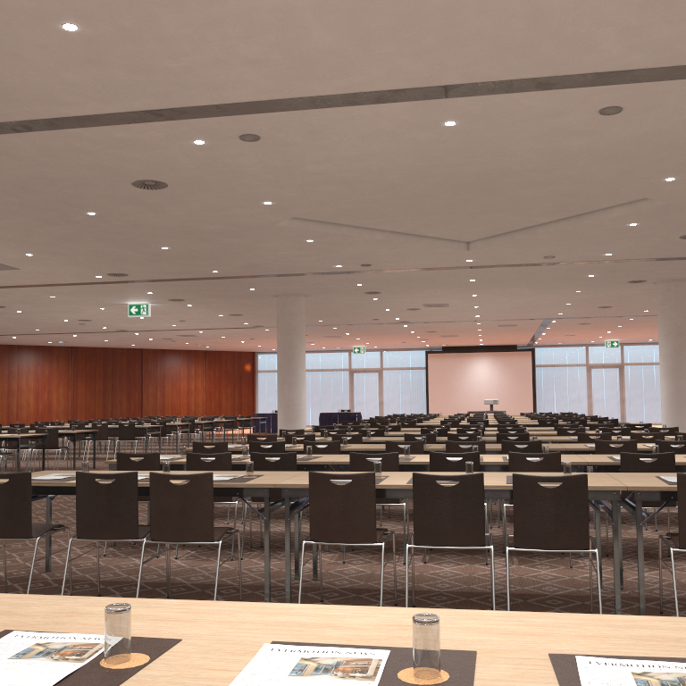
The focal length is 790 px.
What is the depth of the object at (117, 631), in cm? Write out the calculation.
Opposite edges: (117, 603), (117, 664)
Real span ≈ 13.1 cm
Span in pixels = 664 − 603 = 61 px
Distance = focal length × real span / span in pixels = 790 × 13.1 / 61 = 169.7 cm
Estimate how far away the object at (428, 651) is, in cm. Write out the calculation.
Opposite edges: (427, 613), (426, 681)
Real span ≈ 13.6 cm
Span in pixels = √((427 − 426)² + (681 − 613)²) = 68 px
Distance = focal length × real span / span in pixels = 790 × 13.6 / 68 = 158.0 cm
